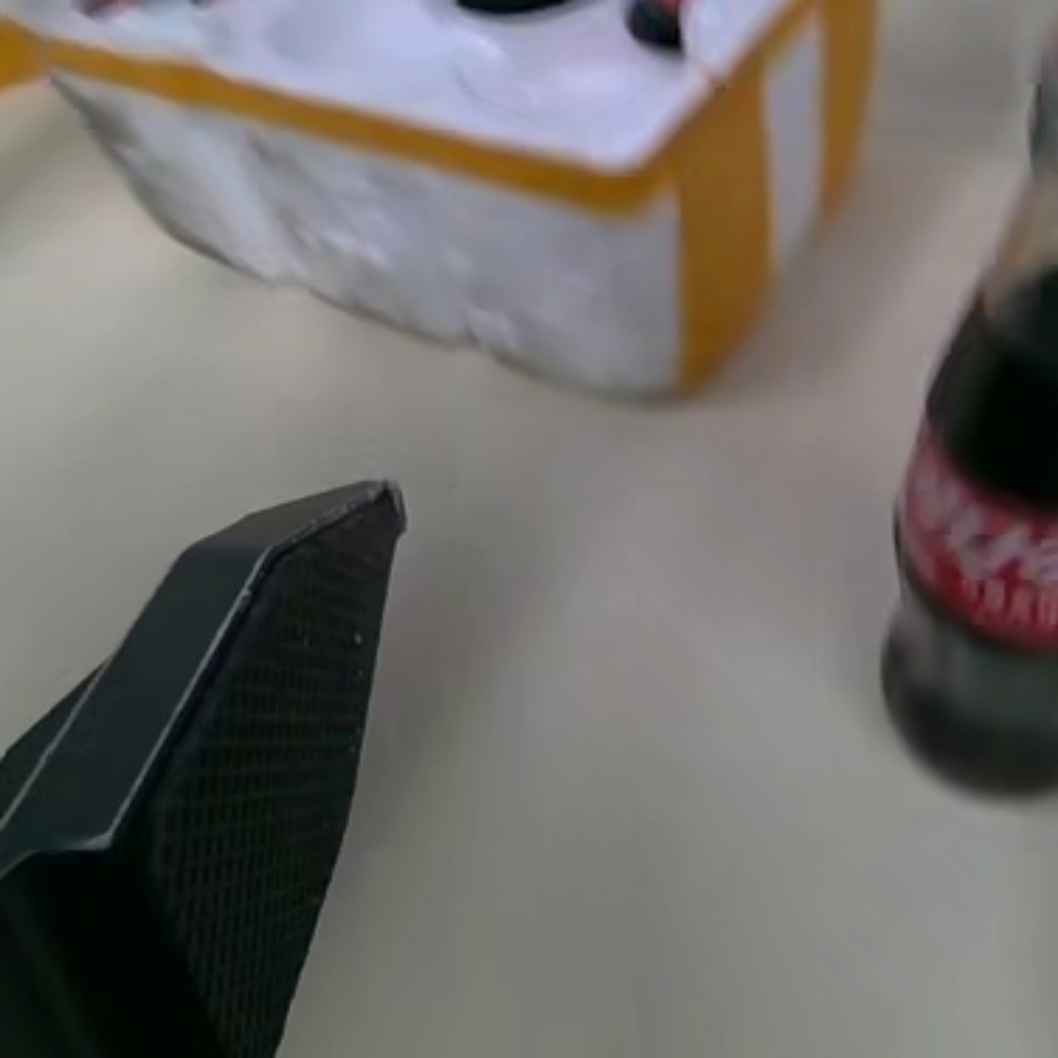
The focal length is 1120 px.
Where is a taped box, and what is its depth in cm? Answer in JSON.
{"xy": [544, 192], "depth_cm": 28.3}
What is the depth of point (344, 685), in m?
0.08
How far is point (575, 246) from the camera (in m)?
0.29
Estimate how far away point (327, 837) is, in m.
0.08
